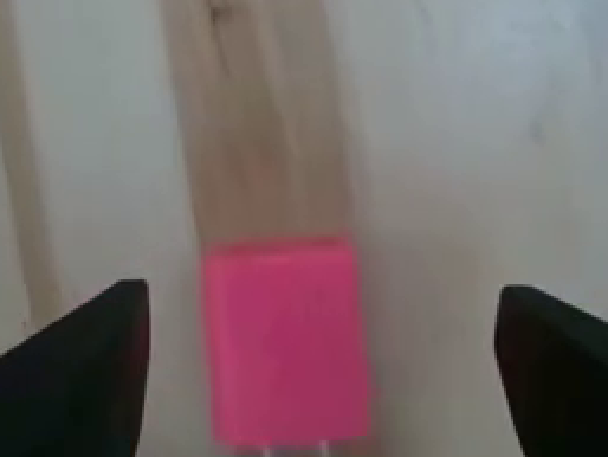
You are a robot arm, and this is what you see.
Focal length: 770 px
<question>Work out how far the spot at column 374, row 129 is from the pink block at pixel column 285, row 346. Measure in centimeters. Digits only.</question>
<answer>6</answer>
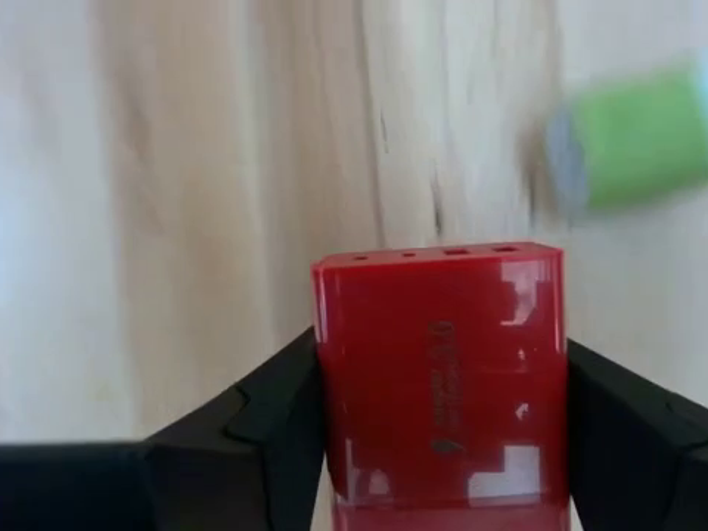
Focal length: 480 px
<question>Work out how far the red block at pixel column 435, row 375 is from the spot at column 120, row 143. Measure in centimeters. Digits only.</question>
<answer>11</answer>
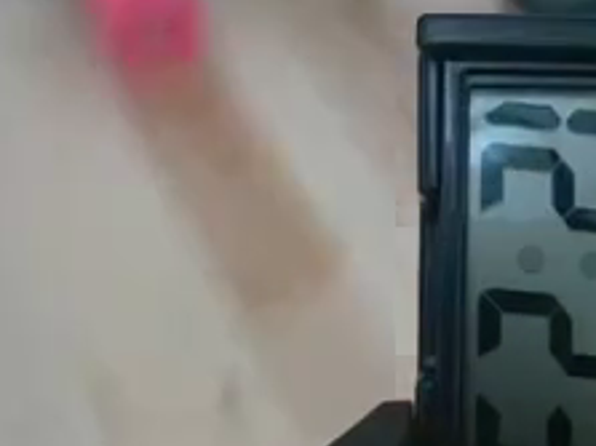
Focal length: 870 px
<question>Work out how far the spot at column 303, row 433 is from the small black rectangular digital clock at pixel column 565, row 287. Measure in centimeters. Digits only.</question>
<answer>18</answer>
